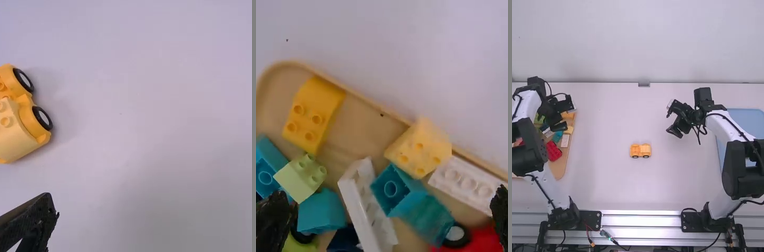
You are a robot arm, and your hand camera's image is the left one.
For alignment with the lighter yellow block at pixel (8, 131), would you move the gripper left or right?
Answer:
Left
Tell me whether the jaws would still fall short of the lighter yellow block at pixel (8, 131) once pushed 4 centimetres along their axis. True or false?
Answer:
True
